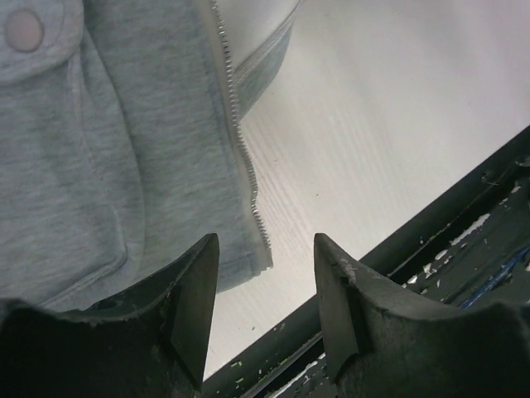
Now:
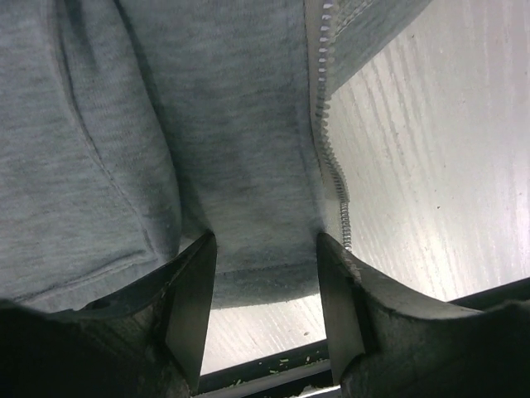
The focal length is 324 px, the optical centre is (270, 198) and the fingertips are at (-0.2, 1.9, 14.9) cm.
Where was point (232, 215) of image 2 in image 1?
[180, 222]
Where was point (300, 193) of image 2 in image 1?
[227, 193]
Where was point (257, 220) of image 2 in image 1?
[198, 224]
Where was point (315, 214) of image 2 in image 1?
[238, 212]
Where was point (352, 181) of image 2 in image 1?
[256, 174]
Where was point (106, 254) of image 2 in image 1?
[73, 274]
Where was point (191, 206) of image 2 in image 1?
[150, 215]
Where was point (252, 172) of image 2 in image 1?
[194, 180]
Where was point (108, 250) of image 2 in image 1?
[76, 269]
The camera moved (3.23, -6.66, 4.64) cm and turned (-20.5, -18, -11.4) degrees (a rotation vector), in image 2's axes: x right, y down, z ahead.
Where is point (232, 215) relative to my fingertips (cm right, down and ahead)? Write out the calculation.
Match in image 1: (180, 222)
Lens distortion: small
With the camera's turn undone = (180, 222) rotated by (20.5, 18, 11.4) degrees = (292, 96)
Disparity in y = 96 - 215 = -119 px
Pixels from centre = 96 - 198 = -102 px
Depth = (focal length * move down - pixels from centre * move ahead) / disparity = (324 * (-6.66) - (-102) * 4.64) / (-119) = (-2157.84 - (-473.28)) / (-119) = -1684.56 / (-119) = 14.2 cm
Right of the camera = (x - centre x) * depth / focal length = (232 - 270) * 14.2 / 324 = -1.7 cm
Down from the camera = (y - centre y) * depth / focal length = (215 - 198) * 14.2 / 324 = 0.7 cm
From the fingertips = (right, down, depth) - fingertips = (-1.7, 0.7, 14.2) - (-0.2, 1.9, 14.9) = (-1.5, -1.2, -0.7) cm
If I closed now, would that point be between the fingertips? maybe
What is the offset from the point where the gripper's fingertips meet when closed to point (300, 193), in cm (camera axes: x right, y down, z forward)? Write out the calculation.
Match in image 1: (227, 193)
Lens distortion: small
With the camera's turn undone = (227, 193) rotated by (20.5, 18, 11.4) degrees = (345, 72)
Disparity in y = 72 - 193 = -121 px
Pixels from centre = 72 - 198 = -126 px
Depth = (focal length * move down - pixels from centre * move ahead) / disparity = (324 * (-6.66) - (-126) * 4.64) / (-121) = (-2157.84 - (-584.64)) / (-121) = -1573.2 / (-121) = 13.0 cm
Right of the camera = (x - centre x) * depth / focal length = (300 - 270) * 13.0 / 324 = 1.2 cm
Down from the camera = (y - centre y) * depth / focal length = (193 - 198) * 13.0 / 324 = -0.2 cm
From the fingertips = (right, down, depth) - fingertips = (1.2, -0.2, 13.0) - (-0.2, 1.9, 14.9) = (1.4, -2.1, -1.9) cm
If I closed now, would that point be between the fingertips? no
